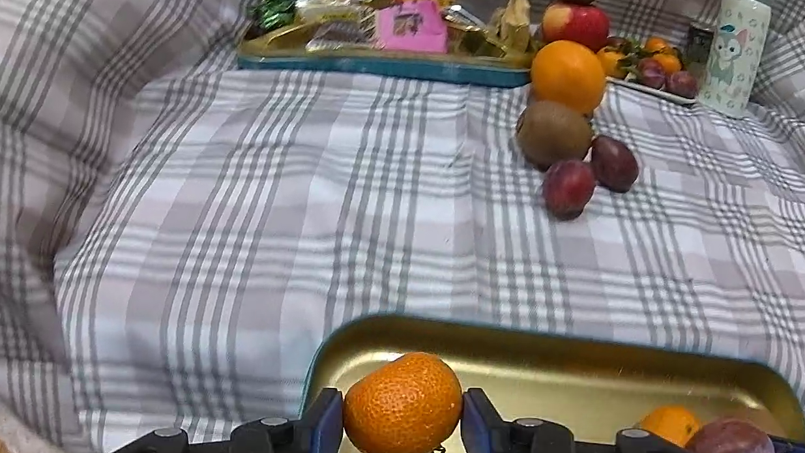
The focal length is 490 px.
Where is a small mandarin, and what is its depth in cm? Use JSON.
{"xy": [403, 408], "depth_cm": 13.6}
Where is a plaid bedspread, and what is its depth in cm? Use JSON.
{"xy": [337, 201], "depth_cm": 31.2}
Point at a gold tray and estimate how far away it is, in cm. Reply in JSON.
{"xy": [598, 364], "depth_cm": 25.9}
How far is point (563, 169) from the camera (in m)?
0.312
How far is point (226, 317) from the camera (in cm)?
26.4
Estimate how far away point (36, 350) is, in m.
0.309
